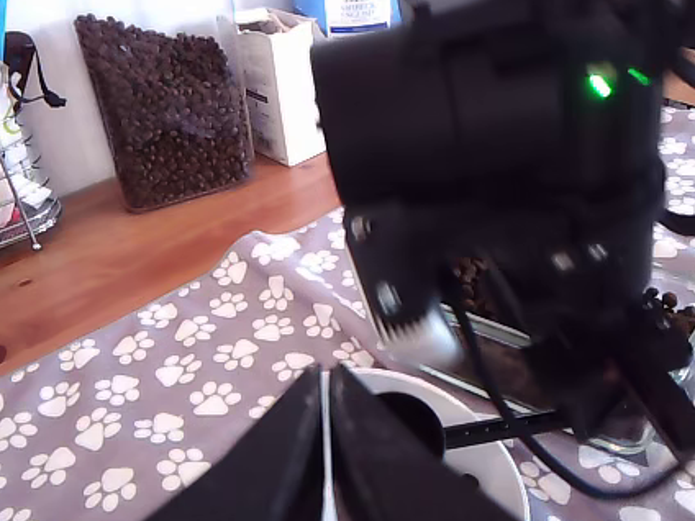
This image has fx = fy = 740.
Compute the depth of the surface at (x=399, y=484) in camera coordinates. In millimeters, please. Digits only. 91
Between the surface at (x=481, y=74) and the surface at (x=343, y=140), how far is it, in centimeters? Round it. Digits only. 5
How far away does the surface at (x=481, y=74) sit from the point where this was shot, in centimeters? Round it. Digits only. 24
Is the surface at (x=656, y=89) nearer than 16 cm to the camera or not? No
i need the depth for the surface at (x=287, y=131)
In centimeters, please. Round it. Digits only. 78
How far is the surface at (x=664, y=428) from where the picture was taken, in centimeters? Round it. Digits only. 26
